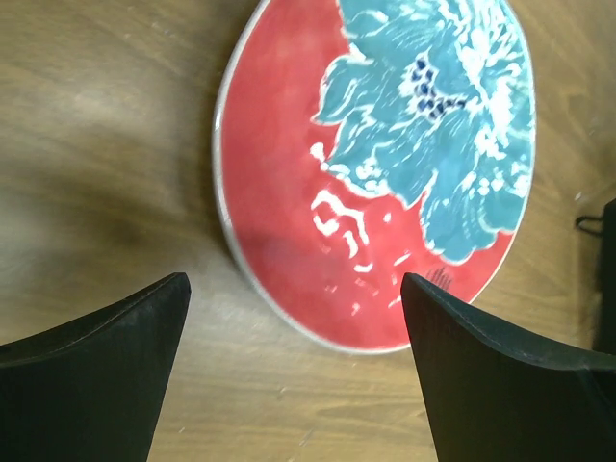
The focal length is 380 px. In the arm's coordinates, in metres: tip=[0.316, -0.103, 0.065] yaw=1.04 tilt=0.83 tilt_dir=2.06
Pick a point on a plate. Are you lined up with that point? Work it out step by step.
Plate: pixel (375, 120)
Going straight down, the gripper lands at: (267, 267)
Gap right in the image ≈ 0.070 m
Gap up in the image ≈ 0.068 m
Image right, in the arm's axes = (cos(yaw), sin(yaw)) = (cos(1.04), sin(1.04)) = (0.506, 0.862)
Image up, in the arm's axes = (-sin(yaw), cos(yaw)) = (-0.862, 0.506)
Move = gap right · image right + gap up · image up = 0.070 · (0.506, 0.862) + 0.068 · (-0.862, 0.506) = (-0.023, 0.095) m
Goal = tip + move = (0.316, -0.103) + (-0.023, 0.095) = (0.293, -0.008) m
Length of the move = √((-0.023)² + 0.095²) = 0.098 m
Lined up (within 0.02 m)? 0.098 ≥ 0.02, so no
